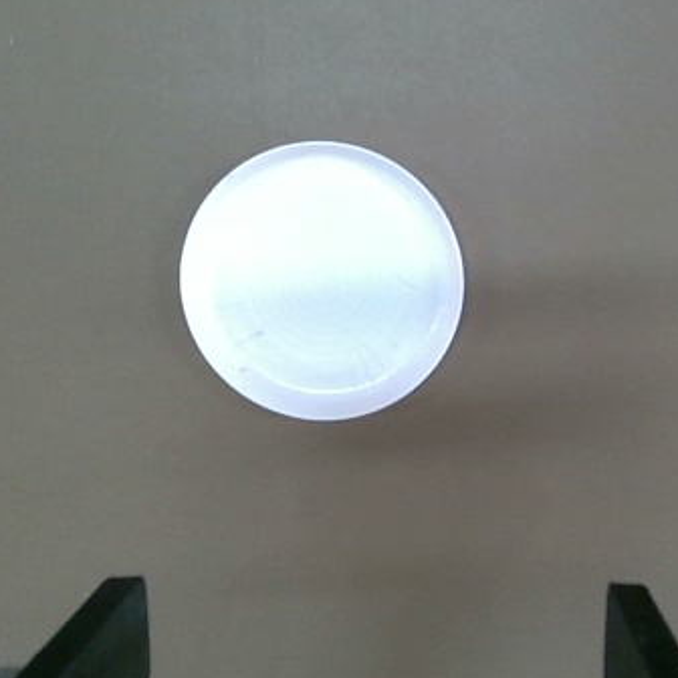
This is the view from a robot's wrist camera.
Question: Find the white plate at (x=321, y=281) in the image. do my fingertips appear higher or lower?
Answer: lower

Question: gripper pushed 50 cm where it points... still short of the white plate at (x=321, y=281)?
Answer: nope

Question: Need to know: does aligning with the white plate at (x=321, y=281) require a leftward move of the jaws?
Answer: yep

